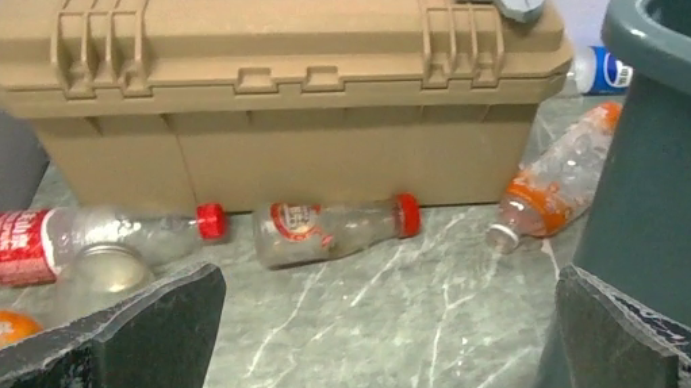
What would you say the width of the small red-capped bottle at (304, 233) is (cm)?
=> 5.0 cm
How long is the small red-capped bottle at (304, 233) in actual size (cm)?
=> 15.2 cm
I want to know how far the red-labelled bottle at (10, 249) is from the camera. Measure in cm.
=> 46.6 cm
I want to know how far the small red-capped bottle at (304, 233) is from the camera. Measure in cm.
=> 50.0 cm
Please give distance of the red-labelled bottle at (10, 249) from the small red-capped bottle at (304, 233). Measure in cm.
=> 23.5 cm
